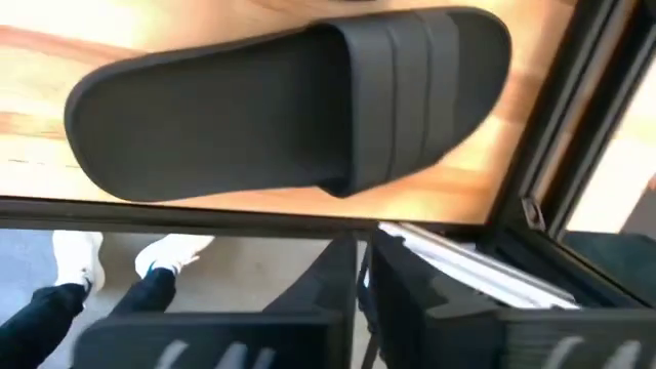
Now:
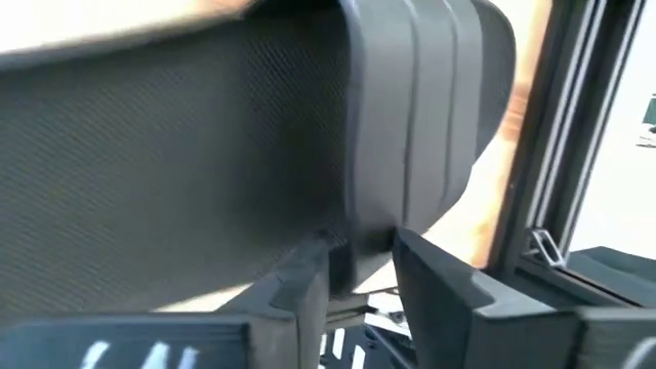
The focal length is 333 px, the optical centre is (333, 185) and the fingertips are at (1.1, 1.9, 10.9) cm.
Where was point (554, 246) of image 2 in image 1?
[539, 214]
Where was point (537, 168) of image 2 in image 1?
[534, 148]
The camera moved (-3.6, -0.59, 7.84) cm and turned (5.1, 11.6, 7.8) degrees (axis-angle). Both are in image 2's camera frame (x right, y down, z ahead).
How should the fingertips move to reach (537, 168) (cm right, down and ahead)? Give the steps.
Match in image 1: (534, 148)
Lens distortion: small
Corrected for the turn = (534, 148) rotated by (-5.1, -11.6, -7.8) degrees = (446, 160)
Shift in x = 446 − 537 = -91 px
Pixels from centre = 446 − 333 = 113 px
Depth = (focal length × move right − pixels from centre × move ahead) / shift = (333 × (-3.6) − 113 × 7.84) / (-91) = (-1198.8 − 885.92) / (-91) = -2084.72 / (-91) = 22.9 cm
Right of the camera = (x − centre x) × depth / focal length = (537 − 333) × 22.9 / 333 = 14.0 cm
Down from the camera = (y − centre y) × depth / focal length = (168 − 185) × 22.9 / 333 = -1.2 cm
Offset = (right, down, depth) − fingertips = (14.0, -1.2, 22.9) − (1.1, 1.9, 10.9) = (12.9, -3.1, 12.0) cm
If I closed now, would that point be between the fingertips? no
